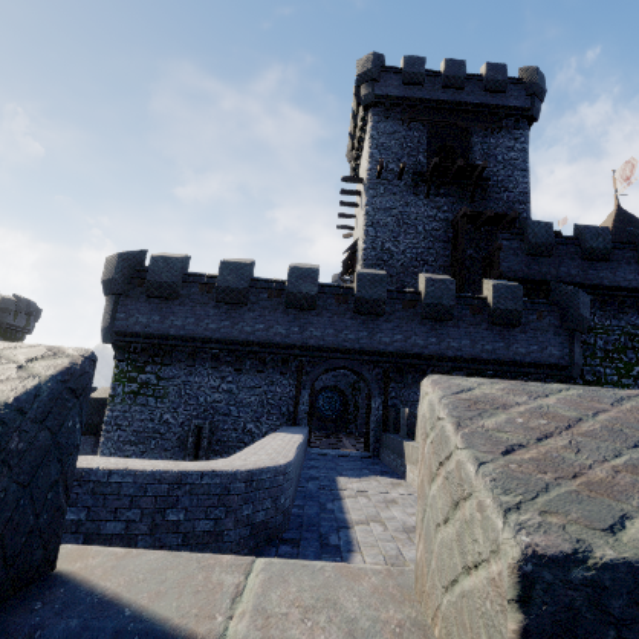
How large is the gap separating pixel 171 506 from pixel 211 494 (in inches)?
18.3

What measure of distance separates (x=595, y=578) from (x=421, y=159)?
2919 cm

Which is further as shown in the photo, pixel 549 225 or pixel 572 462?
pixel 549 225

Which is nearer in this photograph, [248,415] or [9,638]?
[9,638]

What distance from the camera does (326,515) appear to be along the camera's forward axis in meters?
9.00

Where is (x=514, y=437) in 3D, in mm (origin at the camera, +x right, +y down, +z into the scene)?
(743, 442, 1874)

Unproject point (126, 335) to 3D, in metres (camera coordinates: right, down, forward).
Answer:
(-8.21, 0.59, 21.44)

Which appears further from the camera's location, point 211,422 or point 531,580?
point 211,422

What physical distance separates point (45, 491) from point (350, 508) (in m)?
8.39

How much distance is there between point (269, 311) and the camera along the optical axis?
21554mm

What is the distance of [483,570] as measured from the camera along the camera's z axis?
145 cm

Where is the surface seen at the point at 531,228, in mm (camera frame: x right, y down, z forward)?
(11022, -4770, 24587)

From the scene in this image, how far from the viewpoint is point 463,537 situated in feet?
5.41

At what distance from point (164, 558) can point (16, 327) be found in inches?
2912

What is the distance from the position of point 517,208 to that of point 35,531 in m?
29.6

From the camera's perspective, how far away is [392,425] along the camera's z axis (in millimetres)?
19535

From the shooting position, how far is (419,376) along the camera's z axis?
21.4 meters

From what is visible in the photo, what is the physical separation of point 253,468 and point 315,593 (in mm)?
4537

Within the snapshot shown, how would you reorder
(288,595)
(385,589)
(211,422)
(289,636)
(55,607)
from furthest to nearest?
1. (211,422)
2. (385,589)
3. (288,595)
4. (55,607)
5. (289,636)

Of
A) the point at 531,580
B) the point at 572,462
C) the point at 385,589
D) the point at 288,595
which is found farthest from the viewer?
the point at 385,589

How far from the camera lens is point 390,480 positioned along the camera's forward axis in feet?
46.7

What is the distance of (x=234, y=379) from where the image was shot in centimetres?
2153

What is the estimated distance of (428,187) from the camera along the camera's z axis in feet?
89.9
